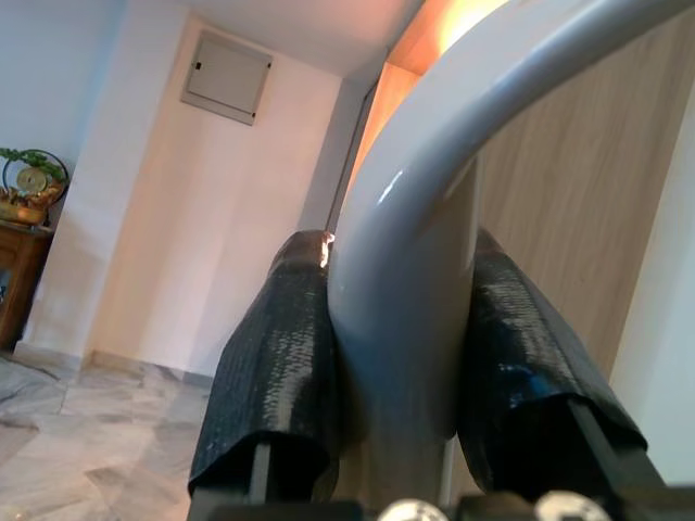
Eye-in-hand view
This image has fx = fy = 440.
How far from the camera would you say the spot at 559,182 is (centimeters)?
~86.1 cm
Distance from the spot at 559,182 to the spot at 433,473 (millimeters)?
~897 mm
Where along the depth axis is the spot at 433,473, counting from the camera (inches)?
~2.9 in
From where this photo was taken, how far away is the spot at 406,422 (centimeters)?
~6.8 cm
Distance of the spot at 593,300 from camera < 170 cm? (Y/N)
Y
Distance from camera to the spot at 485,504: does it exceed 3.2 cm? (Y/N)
Y
